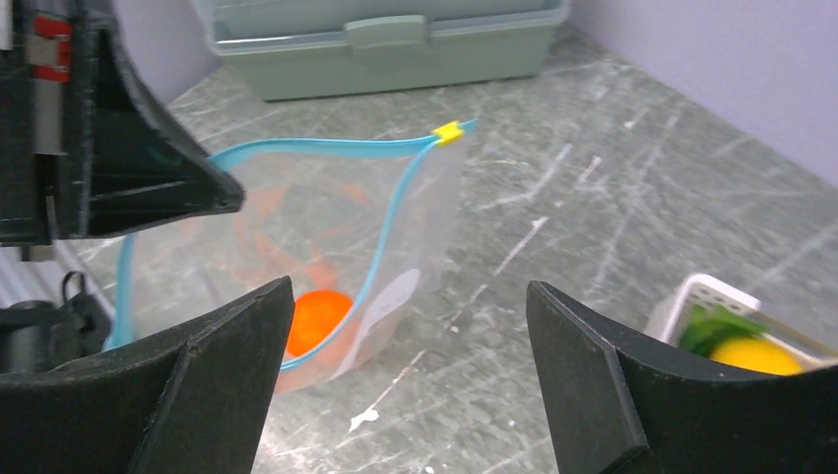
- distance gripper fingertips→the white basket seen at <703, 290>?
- 37.7 cm
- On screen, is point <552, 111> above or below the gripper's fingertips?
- above
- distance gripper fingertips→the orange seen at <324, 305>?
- 34.9 cm
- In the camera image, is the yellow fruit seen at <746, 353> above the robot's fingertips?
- no
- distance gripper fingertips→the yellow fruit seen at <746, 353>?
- 40.2 cm
